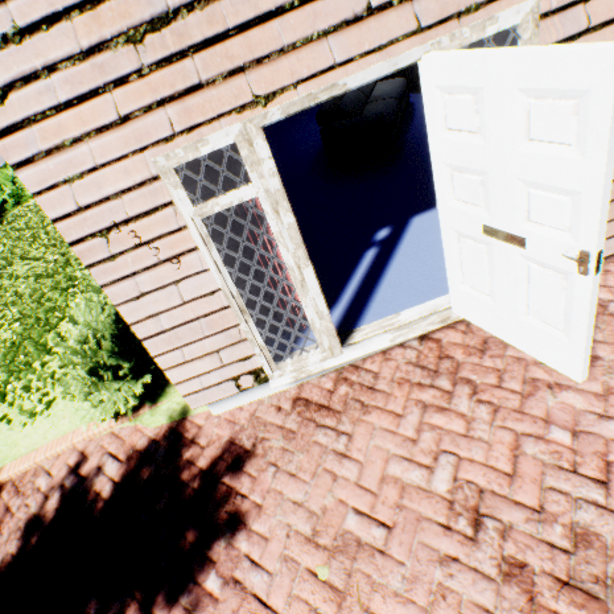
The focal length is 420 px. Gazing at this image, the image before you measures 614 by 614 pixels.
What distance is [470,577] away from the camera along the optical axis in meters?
2.78

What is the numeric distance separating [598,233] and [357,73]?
5.28 feet

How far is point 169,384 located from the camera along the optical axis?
15.3ft

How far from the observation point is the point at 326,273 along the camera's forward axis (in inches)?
194

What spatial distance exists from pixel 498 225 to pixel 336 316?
1.88m

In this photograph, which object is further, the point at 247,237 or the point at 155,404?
the point at 155,404

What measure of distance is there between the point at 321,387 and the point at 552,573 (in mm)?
2055

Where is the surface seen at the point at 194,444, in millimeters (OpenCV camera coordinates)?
(-1109, 1320, 4122)

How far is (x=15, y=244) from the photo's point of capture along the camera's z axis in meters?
11.6

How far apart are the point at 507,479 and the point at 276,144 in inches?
297

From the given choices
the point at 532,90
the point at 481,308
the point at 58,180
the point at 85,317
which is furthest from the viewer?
the point at 85,317

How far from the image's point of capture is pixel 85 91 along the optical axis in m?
2.22

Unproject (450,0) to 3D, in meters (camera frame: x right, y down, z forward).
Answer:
(0.82, -1.78, 2.42)

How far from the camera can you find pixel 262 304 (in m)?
3.90

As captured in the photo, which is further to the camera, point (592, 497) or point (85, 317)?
point (85, 317)

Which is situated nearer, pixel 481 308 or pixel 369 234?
pixel 481 308

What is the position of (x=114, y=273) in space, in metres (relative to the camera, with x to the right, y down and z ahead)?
(-1.42, -0.25, 2.96)

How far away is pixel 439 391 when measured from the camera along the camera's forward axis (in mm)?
3721

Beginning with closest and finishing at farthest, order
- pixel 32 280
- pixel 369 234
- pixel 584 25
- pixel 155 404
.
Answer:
pixel 584 25, pixel 155 404, pixel 369 234, pixel 32 280

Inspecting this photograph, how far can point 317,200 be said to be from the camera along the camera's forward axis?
634 centimetres

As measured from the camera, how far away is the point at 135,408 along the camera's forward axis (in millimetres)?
4640

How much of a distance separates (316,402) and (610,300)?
2658mm

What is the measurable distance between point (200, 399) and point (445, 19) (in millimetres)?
3471
